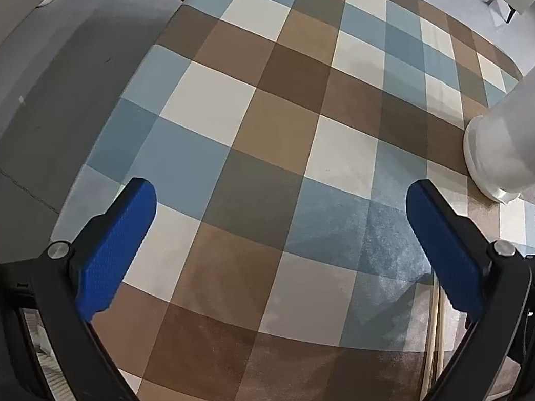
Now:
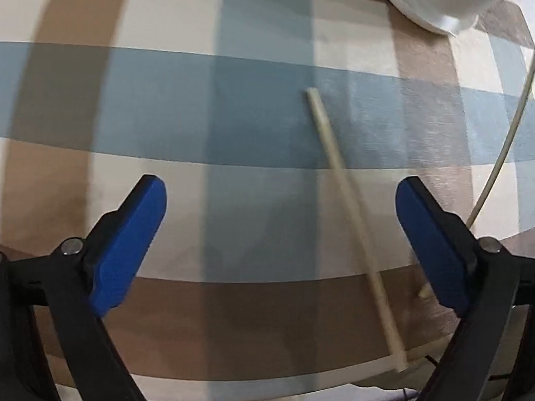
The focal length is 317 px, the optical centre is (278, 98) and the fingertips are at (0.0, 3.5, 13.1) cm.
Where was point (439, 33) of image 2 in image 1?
[495, 201]
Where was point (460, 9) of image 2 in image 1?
[513, 188]
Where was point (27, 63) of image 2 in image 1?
[226, 165]
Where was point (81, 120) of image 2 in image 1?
[276, 226]
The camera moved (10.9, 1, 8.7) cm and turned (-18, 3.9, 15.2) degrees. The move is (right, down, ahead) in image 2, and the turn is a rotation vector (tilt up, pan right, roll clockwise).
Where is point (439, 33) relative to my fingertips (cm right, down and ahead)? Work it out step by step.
In image 1: (495, 201)
Lens distortion: too large to triangulate
Depth ~ 23.1 cm
Right of the camera ~ 13.1 cm
Down from the camera ~ -5.3 cm
From the fingertips = (right, down, depth) - fingertips = (13.1, -5.3, 23.1) - (0.0, 3.5, 13.1) = (13.1, -8.8, 10.0) cm
Between the fingers? no
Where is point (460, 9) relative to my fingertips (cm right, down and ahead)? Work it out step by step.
In image 1: (513, 188)
Lens distortion: too large to triangulate
Depth ~ 20.0 cm
Right of the camera ~ 13.4 cm
Down from the camera ~ -6.5 cm
From the fingertips = (right, down, depth) - fingertips = (13.4, -6.5, 20.0) - (0.0, 3.5, 13.1) = (13.4, -10.0, 6.9) cm
Between the fingers? no
